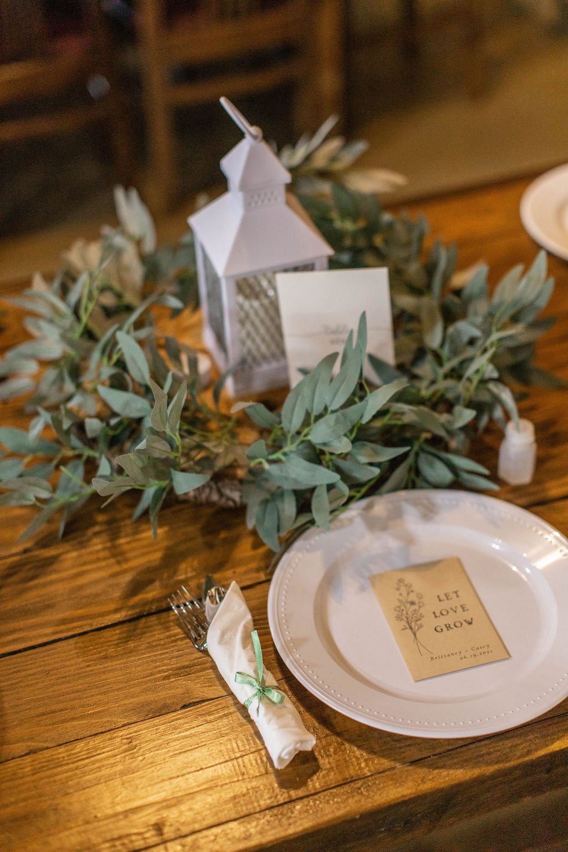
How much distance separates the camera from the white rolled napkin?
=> 89.7 centimeters
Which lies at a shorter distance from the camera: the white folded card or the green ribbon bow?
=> The green ribbon bow
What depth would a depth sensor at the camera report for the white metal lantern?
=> 103.4 centimeters
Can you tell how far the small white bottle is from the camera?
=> 102.8 centimeters
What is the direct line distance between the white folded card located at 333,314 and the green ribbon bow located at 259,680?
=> 34.0 centimeters
